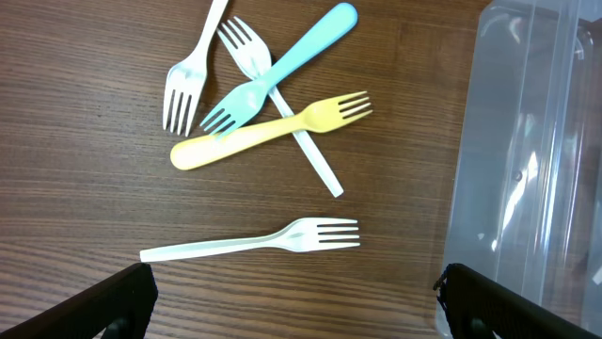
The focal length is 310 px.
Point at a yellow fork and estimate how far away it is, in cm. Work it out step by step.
Pixel: (199, 151)
Edge pixels: (172, 161), (369, 102)
Size in the image = √((369 − 172)² + (161 − 102)²) = 206 px
True size ≈ 16.3 cm
Depth = focal length × true size ÷ size in the image = 310 × 16.3 ÷ 206 = 24.5 cm
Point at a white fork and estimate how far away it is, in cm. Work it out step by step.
Pixel: (299, 238)
Edge pixels: (141, 250), (357, 229)
Size in the image = √((357 − 141)² + (250 − 229)²) = 217 px
True size ≈ 16.9 cm
Depth = focal length × true size ÷ size in the image = 310 × 16.9 ÷ 217 = 24.1 cm
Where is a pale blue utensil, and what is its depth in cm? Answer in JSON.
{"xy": [239, 106], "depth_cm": 23.1}
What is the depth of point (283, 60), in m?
0.24
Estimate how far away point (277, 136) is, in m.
0.23
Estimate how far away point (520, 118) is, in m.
0.27
